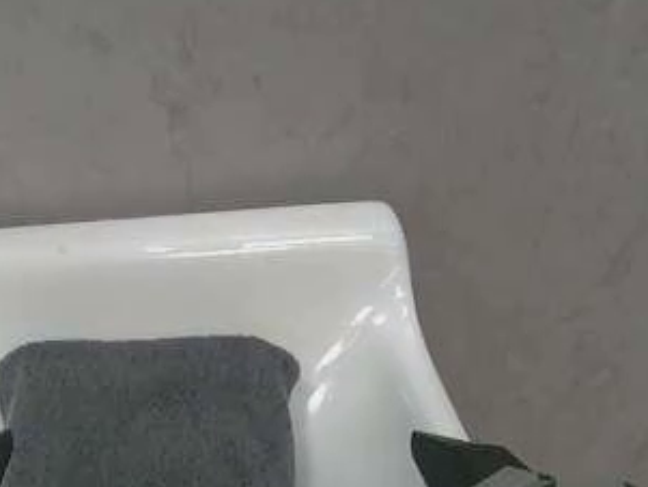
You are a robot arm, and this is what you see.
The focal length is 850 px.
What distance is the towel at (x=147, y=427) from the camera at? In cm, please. 25.9 centimeters
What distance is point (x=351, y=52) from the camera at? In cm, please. 31.0 centimeters
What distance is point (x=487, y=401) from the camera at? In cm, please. 44.8 centimeters
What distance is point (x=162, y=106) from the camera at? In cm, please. 30.0 centimeters
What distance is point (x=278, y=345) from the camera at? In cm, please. 30.7 centimeters
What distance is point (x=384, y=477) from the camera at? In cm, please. 27.7 centimeters
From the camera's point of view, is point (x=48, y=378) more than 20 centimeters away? yes
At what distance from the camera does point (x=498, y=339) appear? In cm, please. 42.2 centimeters
